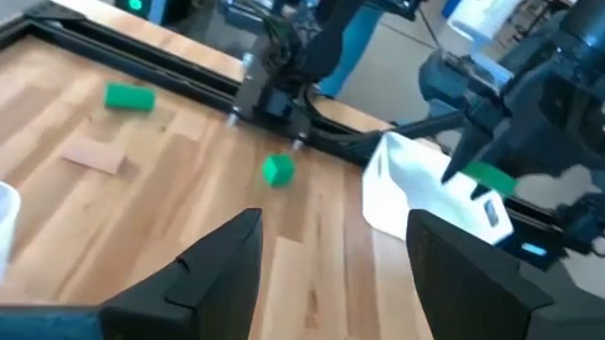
In the depth comparison of pixel <337, 145> and pixel <493, 94>, the closer one is pixel <493, 94>.
Seen from the camera, pixel <244, 204> lies at a depth of 49.6 centimeters.
In camera coordinates, pixel <446, 158> has a depth of 63.2 centimeters.
Checking pixel <440, 314> against pixel <497, 162>, the farther from the camera turns out to be pixel <497, 162>.
The picture puts pixel <278, 206> at a depth of 51.9 centimeters.
In the real scene, pixel <497, 162> and pixel <493, 94> are separated by 6.2 centimeters, point to point.
